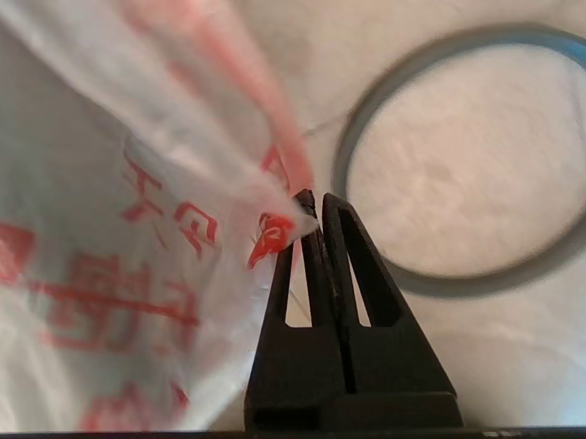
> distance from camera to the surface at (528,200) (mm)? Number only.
362
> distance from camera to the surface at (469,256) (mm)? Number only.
397
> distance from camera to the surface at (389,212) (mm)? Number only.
370
